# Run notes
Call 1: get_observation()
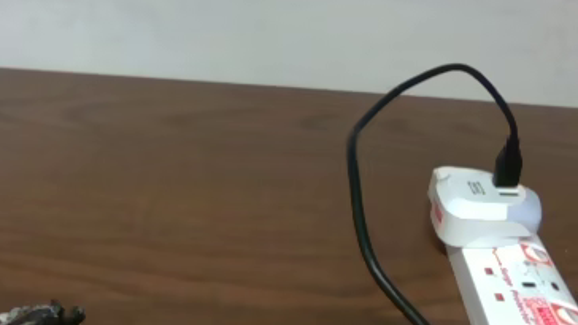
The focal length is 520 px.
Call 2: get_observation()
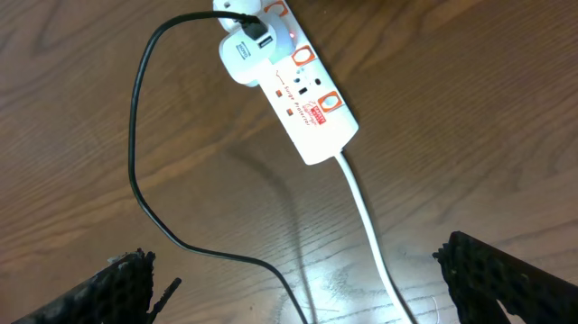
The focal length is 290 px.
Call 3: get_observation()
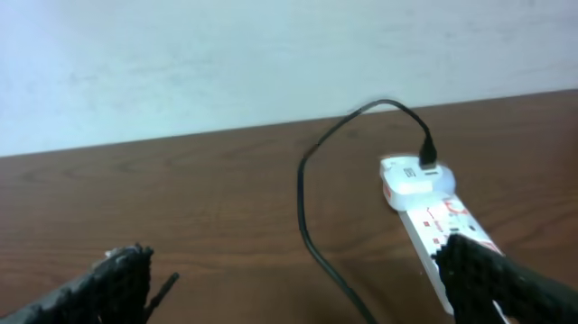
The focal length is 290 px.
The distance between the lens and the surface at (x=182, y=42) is 51.5 cm.
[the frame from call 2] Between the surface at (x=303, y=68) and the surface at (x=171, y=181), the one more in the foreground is the surface at (x=303, y=68).
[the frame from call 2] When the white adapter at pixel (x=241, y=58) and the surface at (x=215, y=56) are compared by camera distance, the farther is the surface at (x=215, y=56).
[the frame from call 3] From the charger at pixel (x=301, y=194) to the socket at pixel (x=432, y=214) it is 16.2 cm.
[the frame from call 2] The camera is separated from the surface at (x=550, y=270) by 28.4 cm.
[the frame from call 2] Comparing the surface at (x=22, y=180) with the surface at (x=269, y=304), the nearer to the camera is the surface at (x=269, y=304).
